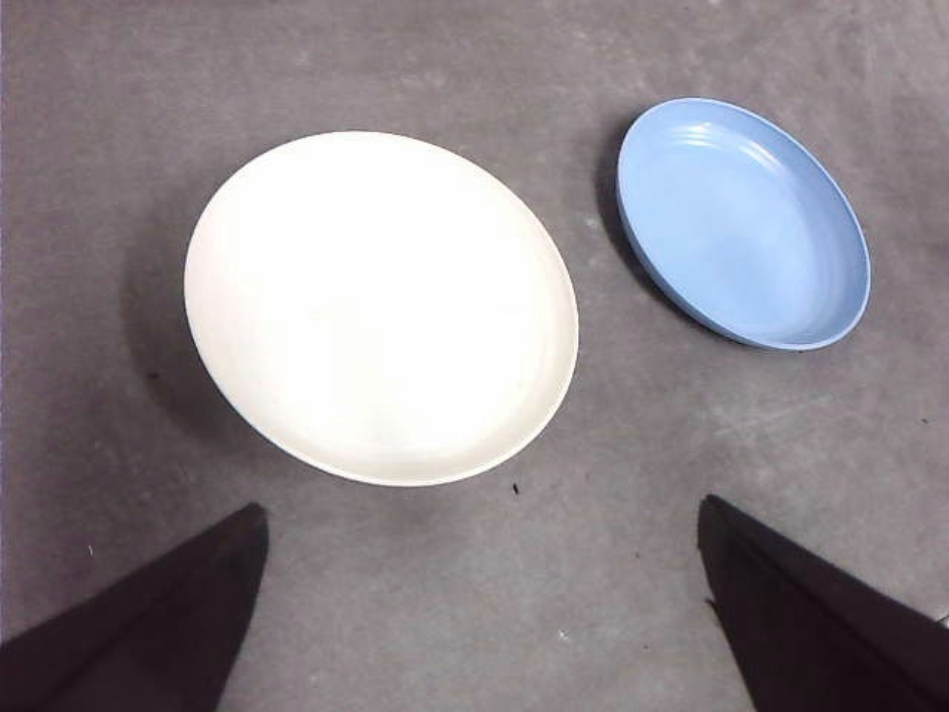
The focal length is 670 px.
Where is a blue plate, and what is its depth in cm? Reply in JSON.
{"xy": [742, 221], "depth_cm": 48.9}
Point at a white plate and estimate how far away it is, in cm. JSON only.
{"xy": [381, 309], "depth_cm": 36.6}
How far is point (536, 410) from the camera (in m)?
0.350
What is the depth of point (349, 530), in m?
0.316
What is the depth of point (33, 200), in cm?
32.7
